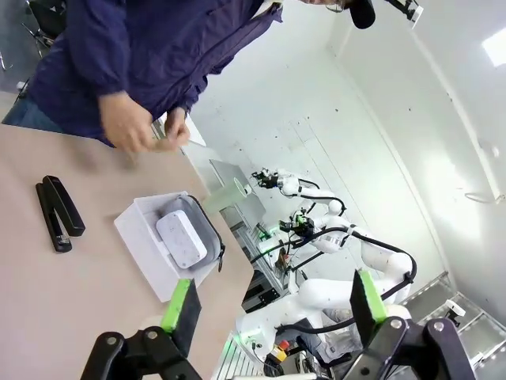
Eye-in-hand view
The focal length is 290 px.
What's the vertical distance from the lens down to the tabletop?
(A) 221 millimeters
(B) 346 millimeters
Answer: B
